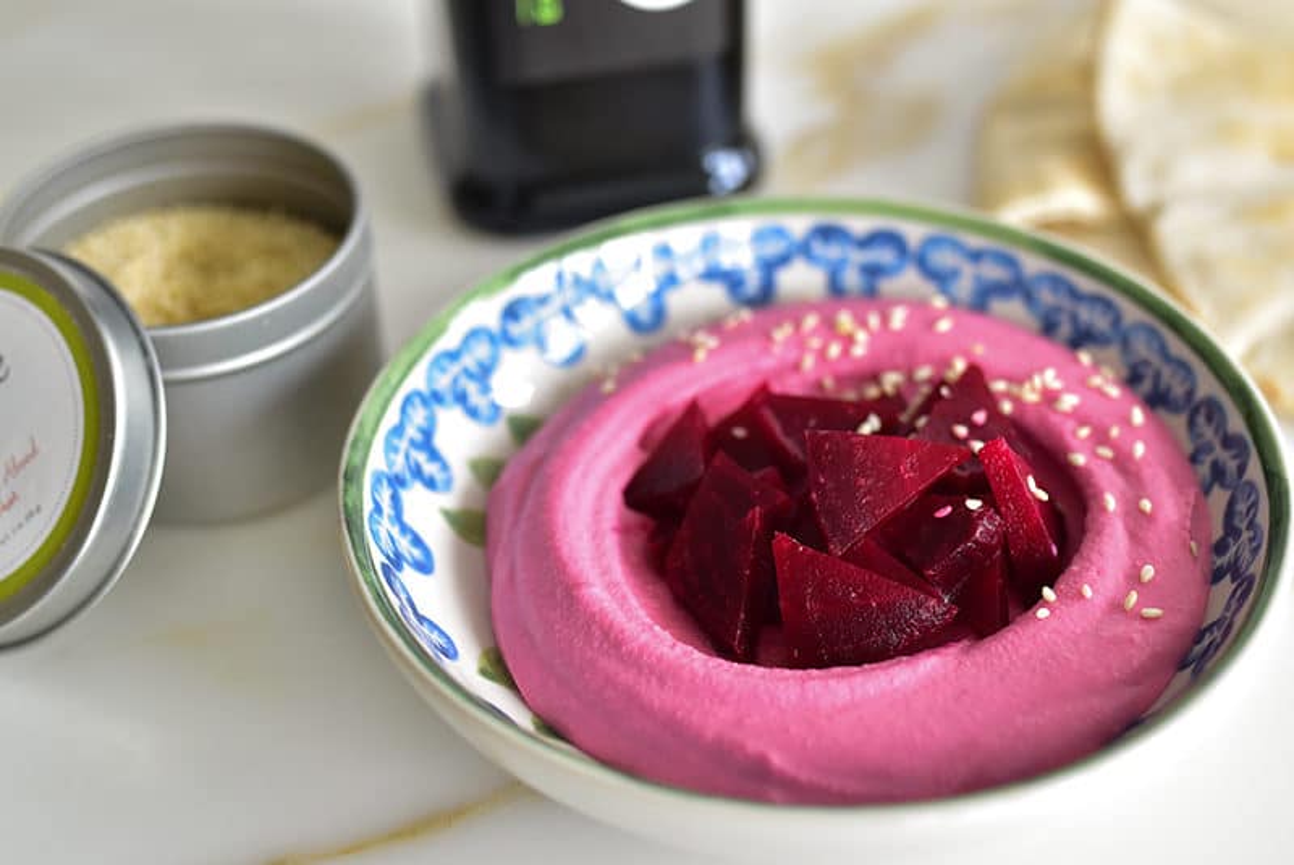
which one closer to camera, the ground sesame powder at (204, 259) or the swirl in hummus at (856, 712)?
swirl in hummus
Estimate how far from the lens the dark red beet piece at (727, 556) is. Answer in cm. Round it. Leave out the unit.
33
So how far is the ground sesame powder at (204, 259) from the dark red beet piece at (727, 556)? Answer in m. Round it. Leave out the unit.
0.12
